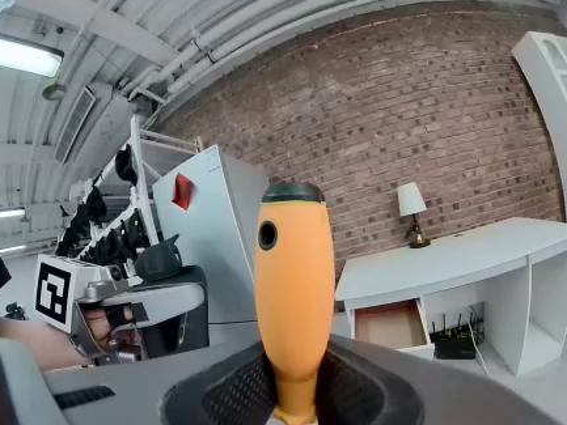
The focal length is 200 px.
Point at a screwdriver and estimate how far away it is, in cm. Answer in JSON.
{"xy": [296, 294], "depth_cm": 6.9}
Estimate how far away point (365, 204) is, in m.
1.27
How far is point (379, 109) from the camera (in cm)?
114.7
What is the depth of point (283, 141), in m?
1.39
